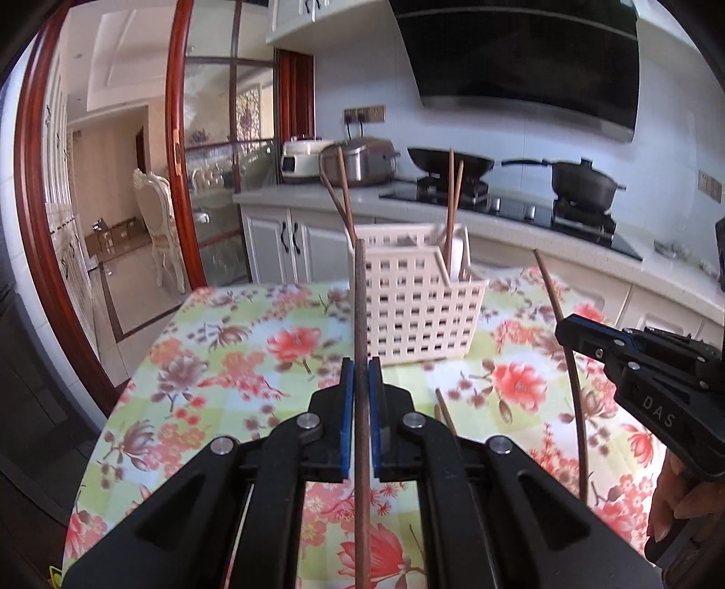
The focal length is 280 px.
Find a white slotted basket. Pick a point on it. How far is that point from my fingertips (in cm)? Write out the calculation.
Where the fingertips would meet: at (360, 371), depth ≈ 13.1 cm
White slotted basket: at (421, 316), depth ≈ 29.3 cm
Ahead = object depth - fingertip depth = 29.3 - 13.1 = 16.2 cm
Right of the fingertips ≈ 6.4 cm
Down from the fingertips ≈ -1.6 cm
Distance = √(ahead² + right² + down²) = √(16.2² + 6.4² + (-1.6)²) = 17.5 cm
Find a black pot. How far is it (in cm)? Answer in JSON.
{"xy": [580, 185], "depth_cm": 56.4}
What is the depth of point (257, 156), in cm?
137.9
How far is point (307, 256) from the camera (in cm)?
105.5
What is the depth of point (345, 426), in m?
0.077
